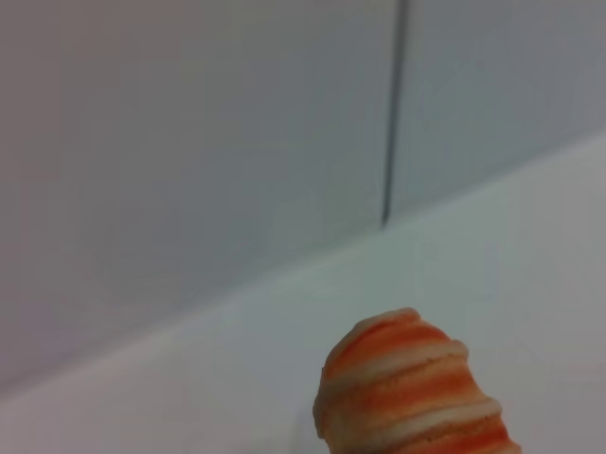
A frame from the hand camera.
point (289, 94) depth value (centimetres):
36
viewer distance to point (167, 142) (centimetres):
34
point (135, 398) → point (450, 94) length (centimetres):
31
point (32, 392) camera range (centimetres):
41
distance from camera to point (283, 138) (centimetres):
38
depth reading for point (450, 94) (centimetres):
42
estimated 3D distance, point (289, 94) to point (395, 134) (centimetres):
10
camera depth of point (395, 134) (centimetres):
42
